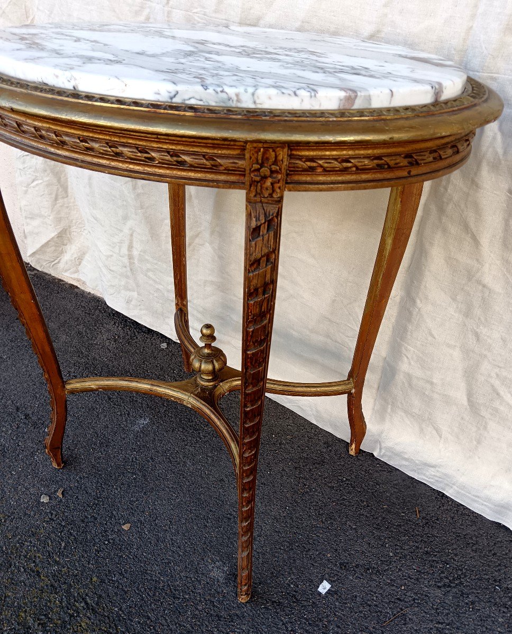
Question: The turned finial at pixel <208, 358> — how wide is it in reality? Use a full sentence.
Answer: A gripper closing on the turned finial at pixel <208, 358> needs an opening of about 0.07 metres.

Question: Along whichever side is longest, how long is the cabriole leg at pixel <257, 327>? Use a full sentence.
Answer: Measured end to end, the cabriole leg at pixel <257, 327> is approximately 0.63 metres.

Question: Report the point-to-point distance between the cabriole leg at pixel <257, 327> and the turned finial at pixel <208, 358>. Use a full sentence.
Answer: The segment joining the cabriole leg at pixel <257, 327> and the turned finial at pixel <208, 358> has a length of 0.45 metres.

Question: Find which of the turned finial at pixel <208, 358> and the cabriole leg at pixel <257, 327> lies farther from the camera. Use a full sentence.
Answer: Comparing the cabriole leg at pixel <257, 327> and the turned finial at pixel <208, 358>, the more distant object is the turned finial.

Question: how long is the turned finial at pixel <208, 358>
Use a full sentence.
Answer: From one end to the other, the turned finial at pixel <208, 358> is roughly 0.12 metres.

